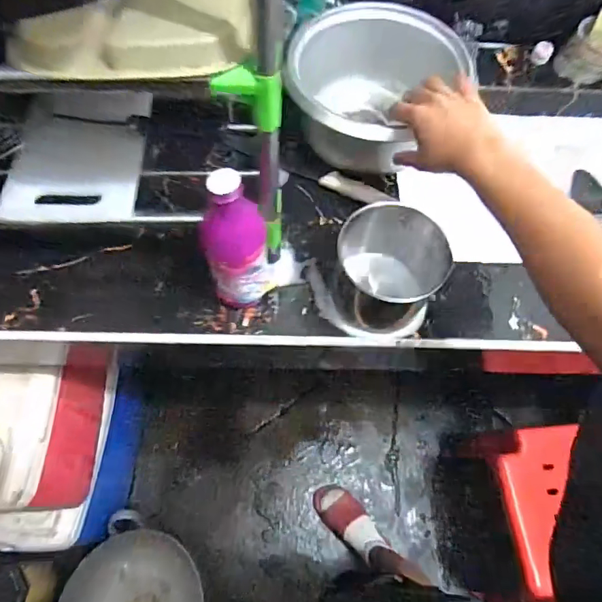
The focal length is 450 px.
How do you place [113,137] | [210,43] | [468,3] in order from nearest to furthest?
[210,43] < [113,137] < [468,3]

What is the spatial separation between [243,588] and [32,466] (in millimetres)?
784

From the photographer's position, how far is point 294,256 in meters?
0.619

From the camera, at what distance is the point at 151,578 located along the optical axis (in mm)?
1186

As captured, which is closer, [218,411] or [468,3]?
[468,3]

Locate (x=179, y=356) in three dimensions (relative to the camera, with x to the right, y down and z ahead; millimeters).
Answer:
(-383, 173, 1421)

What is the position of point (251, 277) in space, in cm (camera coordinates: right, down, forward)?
(-5.5, -2.6, 50.3)

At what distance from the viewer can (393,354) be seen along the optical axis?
4.782 ft

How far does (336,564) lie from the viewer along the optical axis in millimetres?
1237

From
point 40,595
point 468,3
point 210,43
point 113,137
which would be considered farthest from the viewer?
point 40,595

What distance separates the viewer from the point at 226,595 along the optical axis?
124.3 cm

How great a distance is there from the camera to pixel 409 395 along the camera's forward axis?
1.446m

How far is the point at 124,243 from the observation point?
625mm

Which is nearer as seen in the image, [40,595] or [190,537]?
[40,595]

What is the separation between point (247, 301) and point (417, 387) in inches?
41.17

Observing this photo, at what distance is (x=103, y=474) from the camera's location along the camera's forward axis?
1.271 metres

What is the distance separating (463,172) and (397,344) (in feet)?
0.732

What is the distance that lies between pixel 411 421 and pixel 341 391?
0.768 feet

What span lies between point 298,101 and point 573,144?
0.532 meters

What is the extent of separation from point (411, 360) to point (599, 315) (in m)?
1.156

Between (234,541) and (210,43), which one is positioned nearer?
(210,43)

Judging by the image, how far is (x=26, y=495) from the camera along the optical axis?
0.720 meters

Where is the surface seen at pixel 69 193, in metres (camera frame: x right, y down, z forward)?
(-0.272, -0.127, 0.529)
